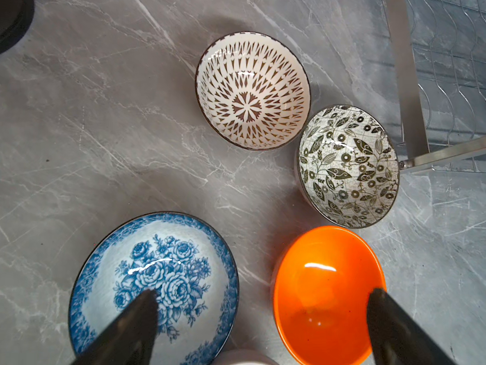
Q: From the hand camera, give the lattice bowl at [252, 81]'s vertical offset from the gripper centerline. In mm, please.
A: 11 mm up
Q: Forward gap along the gripper's axis between gripper tips and the floral bowl at [165, 252] in mm?
A: 122 mm
Q: Would the lattice bowl at [252, 81] remain out ahead of the end effector after it moves 100 mm forward?
A: yes
Q: Exercise: find the lateral displacement from the fingertips to the lattice bowl at [252, 81]. In mm, please.
A: 13 mm to the left
Q: How far are the pincers' tips from the orange bowl at [329, 271] in mm?
A: 206 mm
